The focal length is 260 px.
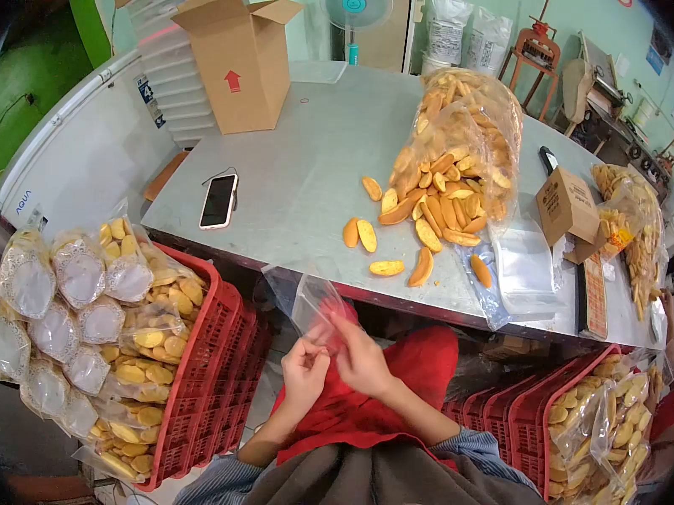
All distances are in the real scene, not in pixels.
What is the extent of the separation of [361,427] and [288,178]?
616 mm

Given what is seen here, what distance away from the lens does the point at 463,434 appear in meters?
0.304

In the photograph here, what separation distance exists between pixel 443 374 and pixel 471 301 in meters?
0.182

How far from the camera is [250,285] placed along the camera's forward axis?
922mm

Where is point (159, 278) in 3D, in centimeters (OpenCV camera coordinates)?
(-35.1, 5.0, 42.3)

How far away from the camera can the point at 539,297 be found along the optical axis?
482 millimetres

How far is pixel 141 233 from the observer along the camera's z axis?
50.8cm

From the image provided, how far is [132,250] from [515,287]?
0.825 metres

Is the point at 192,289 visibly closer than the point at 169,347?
No

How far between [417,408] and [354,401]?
18.6cm

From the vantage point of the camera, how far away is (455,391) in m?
0.850

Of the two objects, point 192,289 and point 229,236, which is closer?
point 192,289

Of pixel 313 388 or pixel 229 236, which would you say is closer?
pixel 313 388

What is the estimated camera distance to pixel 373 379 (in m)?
0.327

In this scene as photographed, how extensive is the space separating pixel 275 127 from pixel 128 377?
0.822 m

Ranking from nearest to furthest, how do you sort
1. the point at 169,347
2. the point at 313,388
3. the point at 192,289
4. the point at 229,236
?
the point at 313,388 → the point at 169,347 → the point at 192,289 → the point at 229,236

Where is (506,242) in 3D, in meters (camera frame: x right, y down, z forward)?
(0.407, -0.026, 0.527)

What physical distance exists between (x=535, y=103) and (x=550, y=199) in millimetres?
2831

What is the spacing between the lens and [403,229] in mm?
579

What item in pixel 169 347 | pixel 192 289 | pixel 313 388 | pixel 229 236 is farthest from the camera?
pixel 229 236

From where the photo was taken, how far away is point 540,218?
613 mm

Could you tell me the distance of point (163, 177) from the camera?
0.916 meters

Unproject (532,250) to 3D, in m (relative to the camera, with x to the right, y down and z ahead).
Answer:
(0.499, -0.008, 0.524)
